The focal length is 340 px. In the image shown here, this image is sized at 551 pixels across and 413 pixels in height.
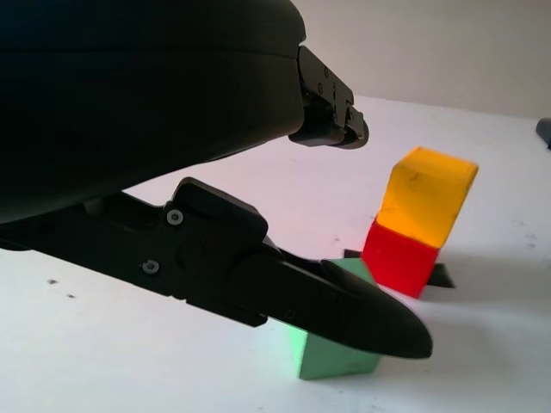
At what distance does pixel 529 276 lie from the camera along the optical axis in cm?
27.6

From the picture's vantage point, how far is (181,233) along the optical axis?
82mm

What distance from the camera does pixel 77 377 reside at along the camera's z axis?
0.185 metres

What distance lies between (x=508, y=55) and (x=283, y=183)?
490mm

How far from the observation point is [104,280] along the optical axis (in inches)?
9.68

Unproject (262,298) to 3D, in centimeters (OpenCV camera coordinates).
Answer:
(-0.3, 2.5, 8.8)

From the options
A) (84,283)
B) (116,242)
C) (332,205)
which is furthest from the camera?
(332,205)

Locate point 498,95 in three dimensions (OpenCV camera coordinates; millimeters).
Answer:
(403, -195, 603)

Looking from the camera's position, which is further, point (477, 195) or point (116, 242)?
point (477, 195)

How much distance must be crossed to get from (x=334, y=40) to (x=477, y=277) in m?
0.501

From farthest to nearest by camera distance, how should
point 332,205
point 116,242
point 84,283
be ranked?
point 332,205
point 84,283
point 116,242

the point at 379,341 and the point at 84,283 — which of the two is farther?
the point at 84,283

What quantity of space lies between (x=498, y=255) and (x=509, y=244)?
0.082ft

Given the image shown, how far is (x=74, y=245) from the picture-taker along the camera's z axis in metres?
0.074

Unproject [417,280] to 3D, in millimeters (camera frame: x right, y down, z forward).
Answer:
(99, 53, 232)

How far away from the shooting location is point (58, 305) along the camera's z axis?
0.225m

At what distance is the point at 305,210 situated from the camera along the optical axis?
0.332 metres

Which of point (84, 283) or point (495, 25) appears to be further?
point (495, 25)

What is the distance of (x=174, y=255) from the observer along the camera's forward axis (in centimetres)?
8.2

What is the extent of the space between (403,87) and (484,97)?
145 millimetres

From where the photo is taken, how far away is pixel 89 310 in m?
0.223

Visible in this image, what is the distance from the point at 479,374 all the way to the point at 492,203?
0.217 m

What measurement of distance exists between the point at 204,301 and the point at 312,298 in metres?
0.028
